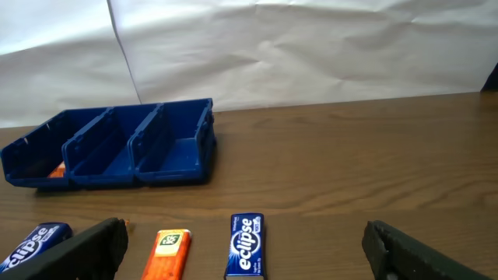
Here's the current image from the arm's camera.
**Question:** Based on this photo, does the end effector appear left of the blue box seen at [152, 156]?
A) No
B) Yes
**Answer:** A

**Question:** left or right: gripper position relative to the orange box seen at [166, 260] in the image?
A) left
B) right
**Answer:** B

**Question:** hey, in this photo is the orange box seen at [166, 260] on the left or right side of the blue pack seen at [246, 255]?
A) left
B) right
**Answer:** A

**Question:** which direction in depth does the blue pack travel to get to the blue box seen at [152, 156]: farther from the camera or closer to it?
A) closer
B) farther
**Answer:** B

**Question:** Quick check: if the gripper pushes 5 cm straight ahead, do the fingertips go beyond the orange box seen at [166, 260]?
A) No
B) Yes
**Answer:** A

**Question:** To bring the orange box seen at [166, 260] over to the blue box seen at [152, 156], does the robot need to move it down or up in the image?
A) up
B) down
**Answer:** A

